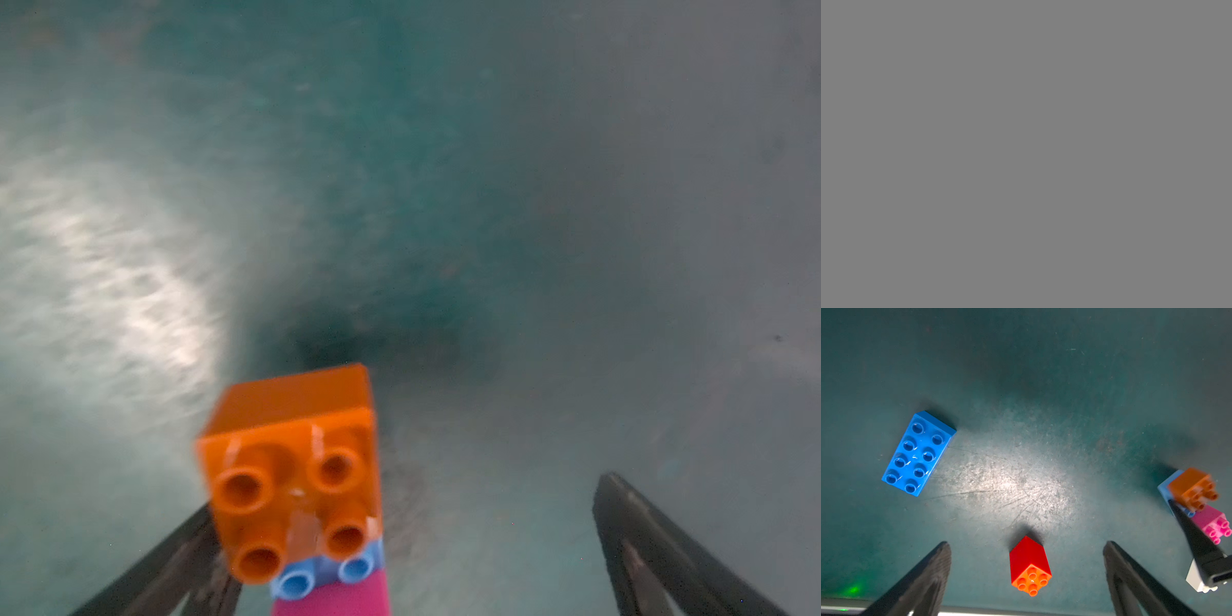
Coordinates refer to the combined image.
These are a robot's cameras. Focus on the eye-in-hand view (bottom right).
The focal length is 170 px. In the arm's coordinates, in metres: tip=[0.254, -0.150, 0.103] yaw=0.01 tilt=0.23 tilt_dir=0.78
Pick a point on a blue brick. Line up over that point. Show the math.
Blue brick: pixel (919, 453)
Where the gripper would land: (1013, 481)
Error right in the image ≈ -0.078 m
Error up in the image ≈ 0.038 m
Image right, in the arm's axes = (cos(yaw), sin(yaw)) = (cos(0.01), sin(0.01)) = (1.000, 0.010)
Image up, in the arm's axes = (-sin(yaw), cos(yaw)) = (-0.010, 1.000)
Move = error right × image right + error up × image up = -0.078 × (1.000, 0.010) + 0.038 × (-0.010, 1.000) = (-0.078, 0.037) m
New position = tip + move = (0.254, -0.150) + (-0.078, 0.037) = (0.176, -0.113) m
Distance to move = √((-0.078)² + 0.037²) = 0.086 m
Lined up before moving (within 0.02 m)? 0.086 ≥ 0.02, so no
